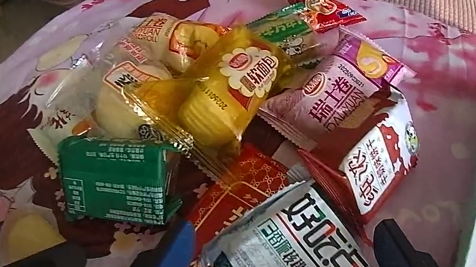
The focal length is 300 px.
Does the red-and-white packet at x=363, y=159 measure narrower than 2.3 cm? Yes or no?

no

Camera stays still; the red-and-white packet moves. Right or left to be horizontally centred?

left

